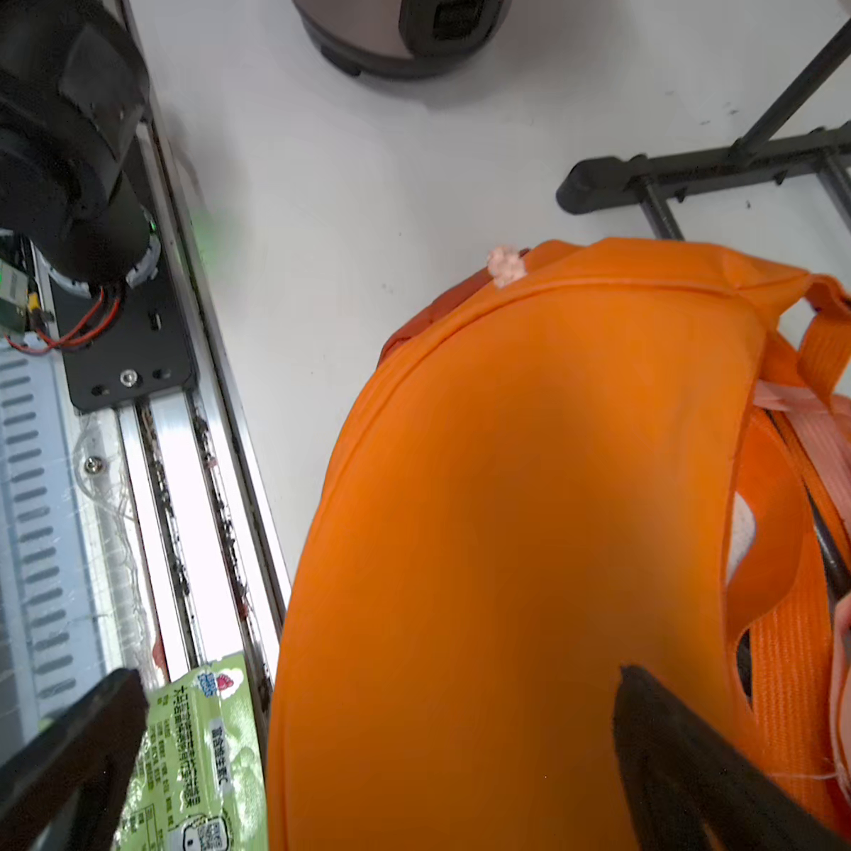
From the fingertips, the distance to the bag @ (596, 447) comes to 0.139 metres.
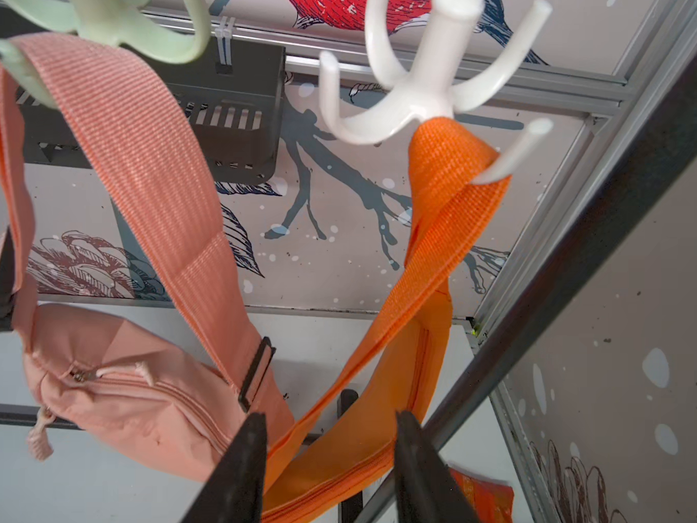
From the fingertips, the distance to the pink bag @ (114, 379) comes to 0.259 metres.
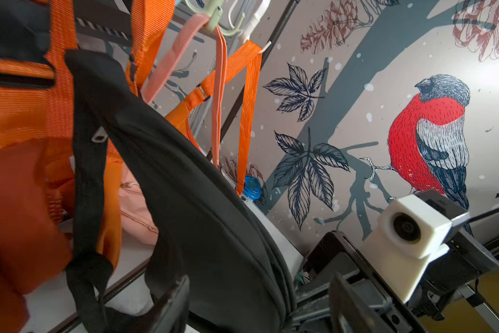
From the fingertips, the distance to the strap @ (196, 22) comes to 0.280 metres.
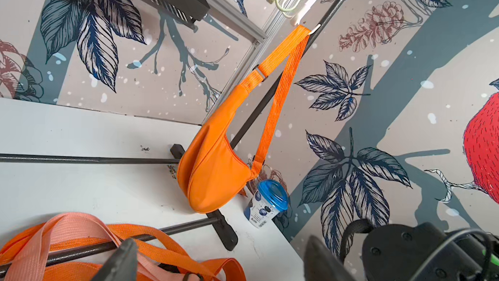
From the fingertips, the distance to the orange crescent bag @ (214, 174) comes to 0.399 metres.
